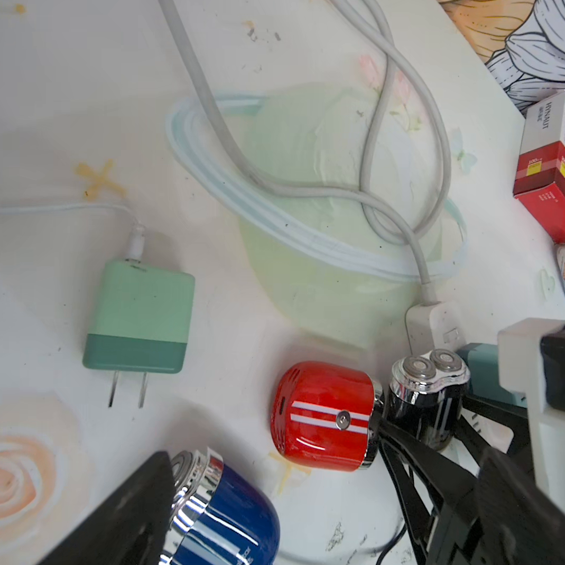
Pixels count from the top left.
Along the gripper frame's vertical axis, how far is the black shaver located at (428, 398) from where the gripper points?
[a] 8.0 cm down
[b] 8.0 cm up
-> [a] 8.0 cm down
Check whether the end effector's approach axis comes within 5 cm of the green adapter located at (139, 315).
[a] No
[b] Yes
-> [a] No
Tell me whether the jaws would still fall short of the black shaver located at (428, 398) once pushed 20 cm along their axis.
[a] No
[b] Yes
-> [a] No
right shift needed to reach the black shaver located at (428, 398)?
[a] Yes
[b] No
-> [a] Yes
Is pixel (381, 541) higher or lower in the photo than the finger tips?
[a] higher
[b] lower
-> [b] lower
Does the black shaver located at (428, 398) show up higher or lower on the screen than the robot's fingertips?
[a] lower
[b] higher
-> [b] higher
